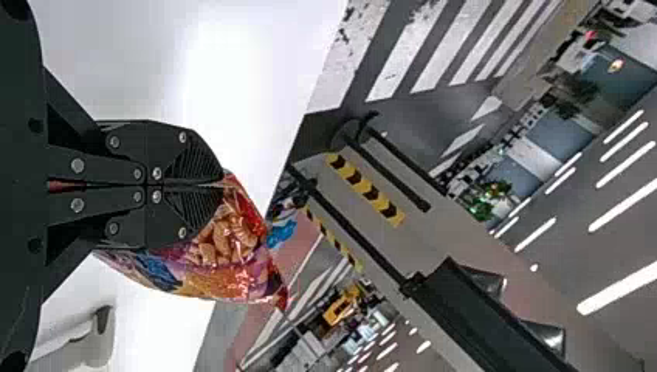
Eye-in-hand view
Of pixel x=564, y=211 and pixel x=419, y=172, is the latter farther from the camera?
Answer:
no
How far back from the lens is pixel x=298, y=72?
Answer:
about 1.7 feet
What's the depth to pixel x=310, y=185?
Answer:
about 6.3 feet
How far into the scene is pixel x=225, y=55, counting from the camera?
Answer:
about 1.3 feet
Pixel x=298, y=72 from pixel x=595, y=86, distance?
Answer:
about 45.9 feet
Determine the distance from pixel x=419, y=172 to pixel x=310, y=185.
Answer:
about 3.9 feet
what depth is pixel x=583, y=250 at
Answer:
about 16.0 feet
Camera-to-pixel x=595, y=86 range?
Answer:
about 35.9 feet
